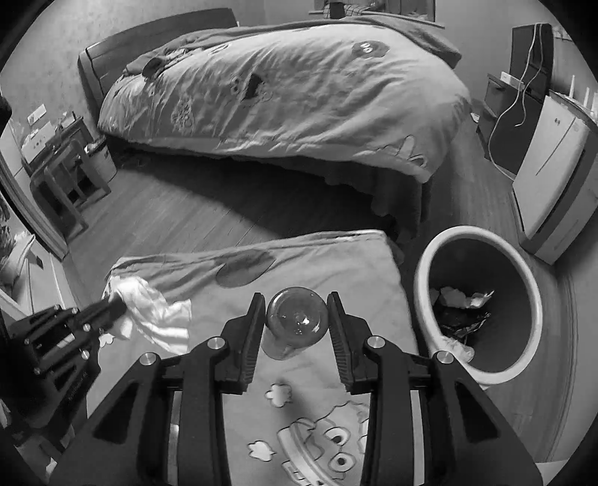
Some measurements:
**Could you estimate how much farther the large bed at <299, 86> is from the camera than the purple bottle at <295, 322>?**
31.5 centimeters.

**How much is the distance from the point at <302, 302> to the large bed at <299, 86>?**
48.9 centimeters.

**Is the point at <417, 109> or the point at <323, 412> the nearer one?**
The point at <323, 412>.

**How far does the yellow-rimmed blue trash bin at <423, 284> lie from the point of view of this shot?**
26.5 centimeters.

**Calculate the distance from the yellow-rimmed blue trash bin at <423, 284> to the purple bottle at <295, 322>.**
22.9 centimeters.

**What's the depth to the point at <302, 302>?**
11.2 centimeters.

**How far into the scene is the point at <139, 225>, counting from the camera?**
78.2 centimeters.

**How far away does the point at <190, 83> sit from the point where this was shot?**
57.7 centimeters.

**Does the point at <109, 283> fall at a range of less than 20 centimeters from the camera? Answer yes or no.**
No.

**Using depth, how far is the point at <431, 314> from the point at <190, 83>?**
89.1 centimeters.

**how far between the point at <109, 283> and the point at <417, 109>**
61.5 centimeters.

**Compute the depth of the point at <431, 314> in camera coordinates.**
23.8 centimeters.

